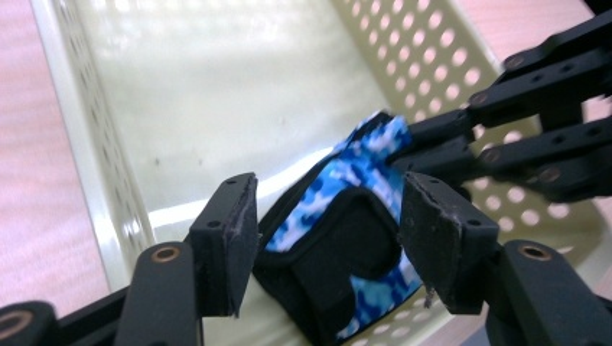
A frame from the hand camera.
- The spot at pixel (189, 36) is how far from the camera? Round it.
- ~21 centimetres
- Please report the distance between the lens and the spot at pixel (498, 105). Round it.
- ~15 centimetres
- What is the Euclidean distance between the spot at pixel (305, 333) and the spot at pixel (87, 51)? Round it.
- ~18 centimetres
